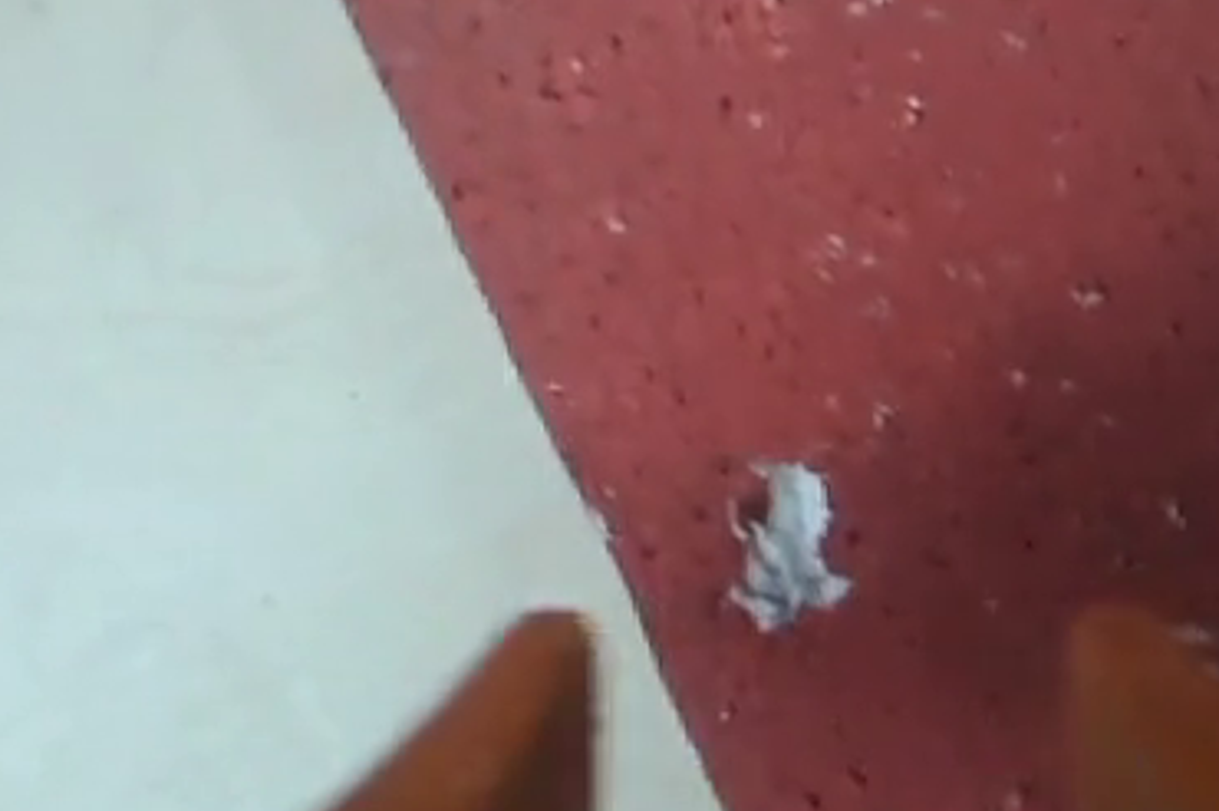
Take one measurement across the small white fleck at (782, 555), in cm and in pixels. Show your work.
Physical size ~ 1.6 cm
Edge pixels: (761, 465), (797, 619)
Size in pixels = sqrt((797 - 761)**2 + (619 - 465)**2) = 158 px
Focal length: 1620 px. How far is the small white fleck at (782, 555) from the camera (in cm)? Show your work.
Depth = focal length * physical size / size in pixels = 1620 * 1.6 / 158 = 16.4 cm
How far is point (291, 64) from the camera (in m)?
0.22
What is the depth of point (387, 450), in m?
0.22
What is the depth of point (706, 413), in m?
0.17
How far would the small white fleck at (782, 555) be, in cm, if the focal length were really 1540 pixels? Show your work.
Depth = focal length * physical size / size in pixels = 1540 * 1.6 / 158 = 15.6 cm
